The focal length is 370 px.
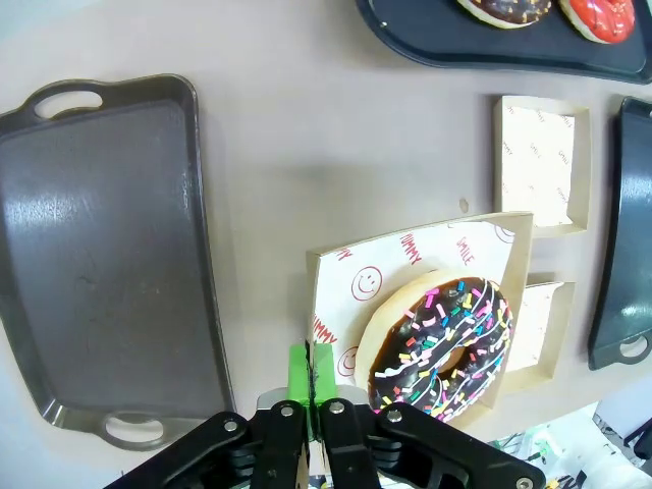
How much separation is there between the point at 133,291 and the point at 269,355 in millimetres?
161

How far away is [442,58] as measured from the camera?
1.001 ft

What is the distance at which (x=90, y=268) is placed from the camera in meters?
0.338

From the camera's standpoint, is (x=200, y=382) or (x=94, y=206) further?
(x=200, y=382)

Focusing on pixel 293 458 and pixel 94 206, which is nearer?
pixel 293 458

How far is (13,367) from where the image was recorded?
36.1 centimetres

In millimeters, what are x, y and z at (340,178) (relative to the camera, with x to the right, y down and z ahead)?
(20, -70, 349)

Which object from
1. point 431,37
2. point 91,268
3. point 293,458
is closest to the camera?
point 293,458

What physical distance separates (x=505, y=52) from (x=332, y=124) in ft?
0.658

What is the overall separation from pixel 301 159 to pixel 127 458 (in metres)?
0.461

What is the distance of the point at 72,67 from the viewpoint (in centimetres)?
28.5

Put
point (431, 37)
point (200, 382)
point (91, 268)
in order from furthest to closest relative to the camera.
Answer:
point (200, 382) > point (91, 268) > point (431, 37)

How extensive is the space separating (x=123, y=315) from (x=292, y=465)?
1.137 ft

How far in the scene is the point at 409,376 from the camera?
0.166 m

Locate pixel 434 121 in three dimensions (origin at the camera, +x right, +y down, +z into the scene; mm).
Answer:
(115, -130, 343)

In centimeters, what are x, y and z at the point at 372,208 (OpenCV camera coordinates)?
(5.2, -4.3, 36.0)

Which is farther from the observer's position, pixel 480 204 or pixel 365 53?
pixel 480 204

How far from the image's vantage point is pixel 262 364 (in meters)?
0.392

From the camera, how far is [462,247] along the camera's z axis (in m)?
0.173

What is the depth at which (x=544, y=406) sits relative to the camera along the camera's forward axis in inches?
18.64

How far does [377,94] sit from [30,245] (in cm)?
40.5

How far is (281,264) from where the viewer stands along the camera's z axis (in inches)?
14.37

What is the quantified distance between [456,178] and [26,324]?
1.732ft
